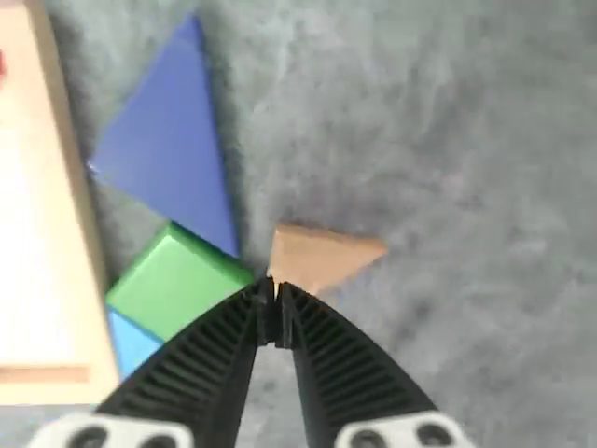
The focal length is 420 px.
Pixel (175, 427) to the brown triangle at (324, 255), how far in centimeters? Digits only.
6.5

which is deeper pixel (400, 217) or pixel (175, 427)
pixel (400, 217)

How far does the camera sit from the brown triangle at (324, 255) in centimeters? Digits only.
12.5

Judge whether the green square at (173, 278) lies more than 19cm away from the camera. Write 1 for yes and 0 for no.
0

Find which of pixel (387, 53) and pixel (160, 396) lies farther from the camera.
pixel (387, 53)

